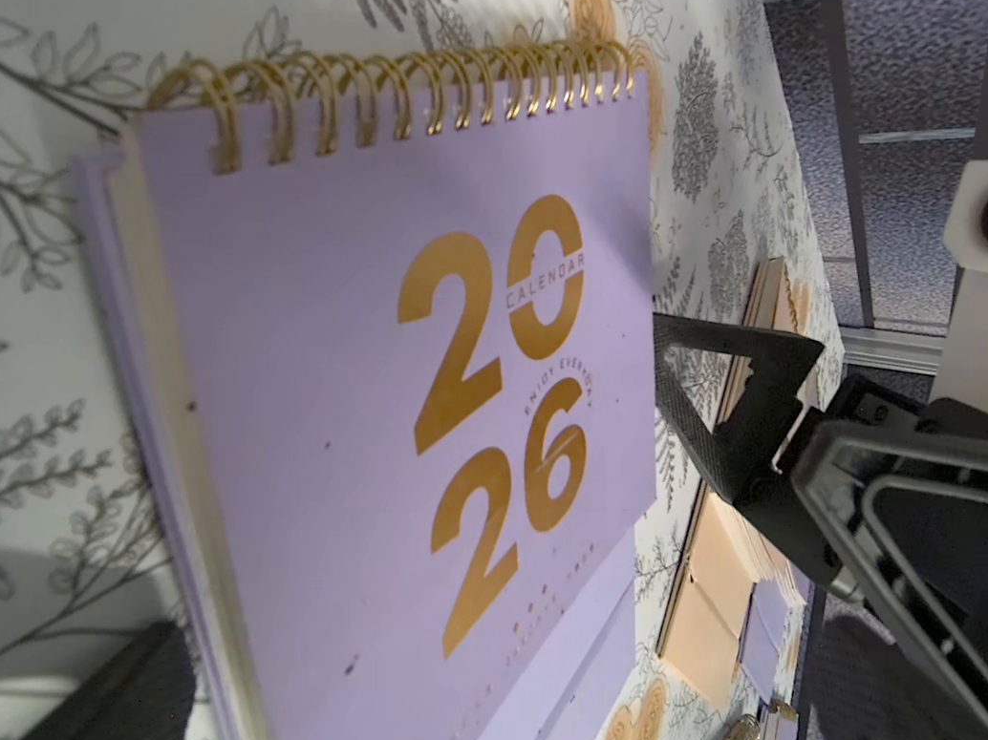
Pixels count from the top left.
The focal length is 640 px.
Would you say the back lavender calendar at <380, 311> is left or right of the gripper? Left.
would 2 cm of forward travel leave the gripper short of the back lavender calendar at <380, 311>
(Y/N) Y.
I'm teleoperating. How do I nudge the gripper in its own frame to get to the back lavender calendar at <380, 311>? 2.0 cm to the left, 3.4 cm up and 3.5 cm forward.
